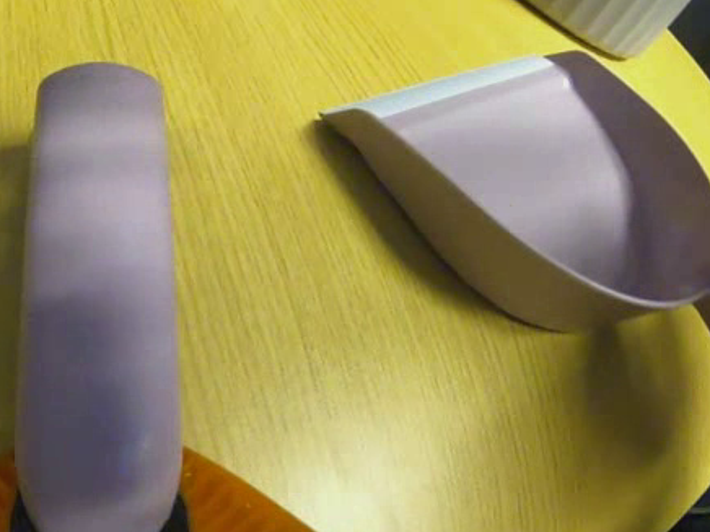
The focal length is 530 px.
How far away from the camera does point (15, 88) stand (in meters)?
0.17

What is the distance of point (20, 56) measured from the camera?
17.2 cm

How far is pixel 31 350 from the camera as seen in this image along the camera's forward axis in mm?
95

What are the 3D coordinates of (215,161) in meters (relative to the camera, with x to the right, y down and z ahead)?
(-0.053, -0.046, 0.193)

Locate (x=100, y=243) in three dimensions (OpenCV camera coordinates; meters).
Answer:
(-0.057, -0.006, 0.107)

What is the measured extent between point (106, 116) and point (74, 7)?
0.14 m

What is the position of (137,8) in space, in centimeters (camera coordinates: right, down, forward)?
(-9.3, -14.4, 21.0)

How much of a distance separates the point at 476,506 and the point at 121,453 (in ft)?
0.50

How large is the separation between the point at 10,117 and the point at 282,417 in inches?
6.45

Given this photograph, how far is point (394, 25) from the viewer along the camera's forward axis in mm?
282

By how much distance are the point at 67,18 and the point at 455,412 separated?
0.848 feet

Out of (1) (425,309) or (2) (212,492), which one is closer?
(2) (212,492)

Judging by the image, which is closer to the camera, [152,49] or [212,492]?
[212,492]

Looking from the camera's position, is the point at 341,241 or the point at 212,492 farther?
the point at 341,241

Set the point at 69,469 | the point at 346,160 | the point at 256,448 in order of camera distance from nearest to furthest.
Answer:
the point at 69,469 → the point at 256,448 → the point at 346,160

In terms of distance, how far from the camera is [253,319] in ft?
0.57

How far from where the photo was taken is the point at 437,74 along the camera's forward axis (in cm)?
27.4

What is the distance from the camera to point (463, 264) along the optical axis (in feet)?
0.69

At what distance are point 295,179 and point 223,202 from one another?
0.03 metres

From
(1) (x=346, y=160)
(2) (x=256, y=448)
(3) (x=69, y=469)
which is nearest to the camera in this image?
(3) (x=69, y=469)

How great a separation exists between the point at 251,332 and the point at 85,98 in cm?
10.1

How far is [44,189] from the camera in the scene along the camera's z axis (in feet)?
0.35

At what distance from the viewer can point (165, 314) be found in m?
0.11
